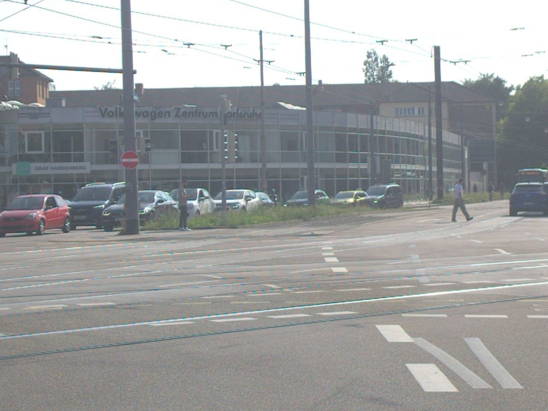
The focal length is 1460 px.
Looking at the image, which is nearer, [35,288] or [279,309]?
[279,309]

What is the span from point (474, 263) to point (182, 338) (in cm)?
1318

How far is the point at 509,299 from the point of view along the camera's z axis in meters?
18.2

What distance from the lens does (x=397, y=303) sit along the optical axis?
1788 centimetres

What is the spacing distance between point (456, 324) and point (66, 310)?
5055 mm

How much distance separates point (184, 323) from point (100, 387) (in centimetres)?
472

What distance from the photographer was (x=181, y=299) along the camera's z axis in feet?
63.3

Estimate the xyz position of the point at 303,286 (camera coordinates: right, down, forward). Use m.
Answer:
(0.43, 1.18, 21.37)

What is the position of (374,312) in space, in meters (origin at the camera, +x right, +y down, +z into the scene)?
(1.15, 1.22, 16.77)

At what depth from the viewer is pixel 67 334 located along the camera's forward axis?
15.0 m

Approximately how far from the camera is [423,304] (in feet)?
58.3

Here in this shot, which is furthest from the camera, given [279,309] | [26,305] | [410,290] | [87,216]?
[87,216]

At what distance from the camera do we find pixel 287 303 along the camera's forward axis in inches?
712

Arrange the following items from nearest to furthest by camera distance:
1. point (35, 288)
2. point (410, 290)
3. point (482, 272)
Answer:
point (410, 290) → point (35, 288) → point (482, 272)

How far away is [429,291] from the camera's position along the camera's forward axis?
20075 millimetres

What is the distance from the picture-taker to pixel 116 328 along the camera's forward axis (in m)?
15.4

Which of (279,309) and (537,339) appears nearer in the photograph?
(537,339)

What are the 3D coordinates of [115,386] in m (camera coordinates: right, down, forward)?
(-1.22, 1.38, 11.19)

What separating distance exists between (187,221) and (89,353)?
1542 inches

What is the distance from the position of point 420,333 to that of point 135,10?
3422 centimetres

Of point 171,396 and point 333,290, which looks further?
point 333,290

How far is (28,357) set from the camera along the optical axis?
12.9 m

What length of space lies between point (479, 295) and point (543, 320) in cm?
299
